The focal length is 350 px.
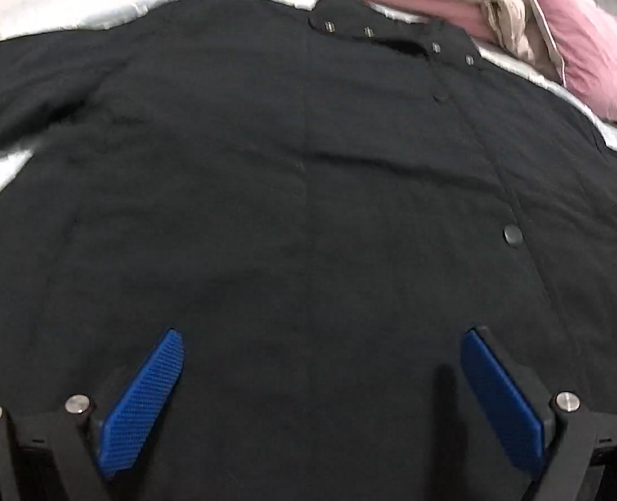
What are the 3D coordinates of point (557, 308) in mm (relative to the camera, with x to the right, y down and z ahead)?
(151, 36, 167)

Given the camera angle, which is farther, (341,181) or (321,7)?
(321,7)

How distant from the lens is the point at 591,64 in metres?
0.458

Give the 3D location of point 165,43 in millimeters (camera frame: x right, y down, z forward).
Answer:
(-126, -178, 239)

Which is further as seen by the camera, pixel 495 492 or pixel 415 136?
pixel 415 136

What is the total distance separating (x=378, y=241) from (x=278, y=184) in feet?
0.197

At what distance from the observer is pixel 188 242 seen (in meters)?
0.148

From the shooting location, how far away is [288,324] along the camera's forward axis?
13.6 cm

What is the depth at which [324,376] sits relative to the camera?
12.6 cm

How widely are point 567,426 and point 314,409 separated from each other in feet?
0.285

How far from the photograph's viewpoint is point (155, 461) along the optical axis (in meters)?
0.094

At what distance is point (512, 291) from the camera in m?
0.169

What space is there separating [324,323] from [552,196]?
219mm

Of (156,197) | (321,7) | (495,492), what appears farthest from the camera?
(321,7)

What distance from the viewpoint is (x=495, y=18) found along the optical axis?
0.508 meters

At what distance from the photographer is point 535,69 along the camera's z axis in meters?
0.562

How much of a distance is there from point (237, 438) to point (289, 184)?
0.126 meters

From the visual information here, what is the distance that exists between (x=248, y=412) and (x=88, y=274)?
0.290 ft

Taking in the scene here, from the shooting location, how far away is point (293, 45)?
0.884ft

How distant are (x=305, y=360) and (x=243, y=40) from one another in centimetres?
27.3

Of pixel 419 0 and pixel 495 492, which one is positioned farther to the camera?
pixel 419 0

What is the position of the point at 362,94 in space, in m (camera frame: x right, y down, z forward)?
(0.040, -0.119, 0.241)

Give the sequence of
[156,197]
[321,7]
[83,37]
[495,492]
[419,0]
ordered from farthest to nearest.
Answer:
[419,0] → [321,7] → [83,37] → [156,197] → [495,492]
